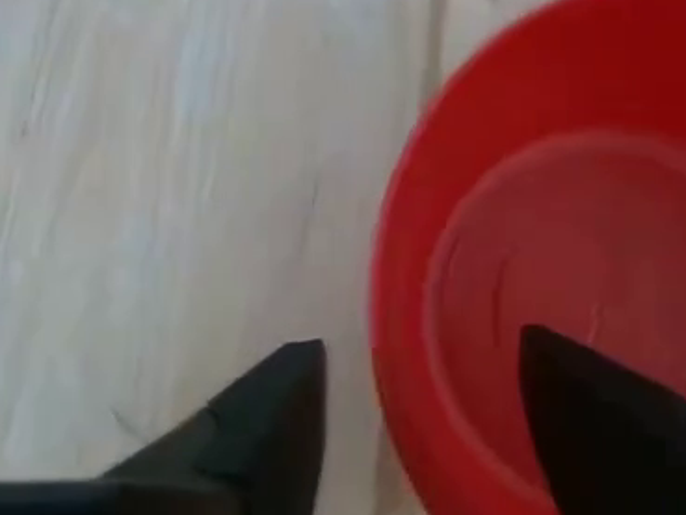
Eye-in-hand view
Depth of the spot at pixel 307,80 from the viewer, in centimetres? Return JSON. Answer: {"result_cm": 14.4}
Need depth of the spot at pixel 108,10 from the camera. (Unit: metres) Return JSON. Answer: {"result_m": 0.146}
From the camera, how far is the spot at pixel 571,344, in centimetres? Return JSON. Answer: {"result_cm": 9.4}
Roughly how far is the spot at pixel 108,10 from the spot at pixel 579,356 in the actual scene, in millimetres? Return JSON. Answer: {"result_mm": 132}
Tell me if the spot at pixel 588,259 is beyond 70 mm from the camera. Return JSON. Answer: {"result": true}
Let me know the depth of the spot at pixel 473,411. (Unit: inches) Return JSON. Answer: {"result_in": 5.3}
